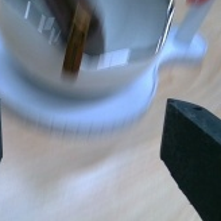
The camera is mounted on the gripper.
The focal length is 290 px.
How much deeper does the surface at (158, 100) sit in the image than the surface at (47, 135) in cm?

Approximately 6.6 cm

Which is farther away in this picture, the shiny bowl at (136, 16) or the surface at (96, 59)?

The shiny bowl at (136, 16)

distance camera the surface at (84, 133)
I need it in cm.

Approximately 23.4 cm

